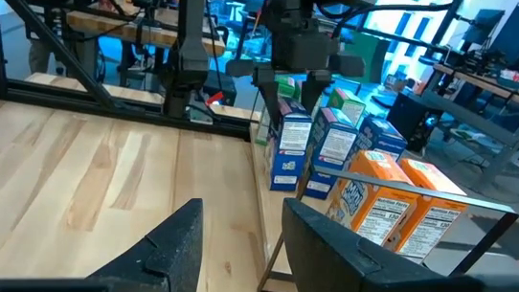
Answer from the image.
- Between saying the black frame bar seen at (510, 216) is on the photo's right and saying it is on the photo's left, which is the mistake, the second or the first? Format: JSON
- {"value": "the second"}
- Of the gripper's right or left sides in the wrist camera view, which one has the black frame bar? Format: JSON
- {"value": "right"}
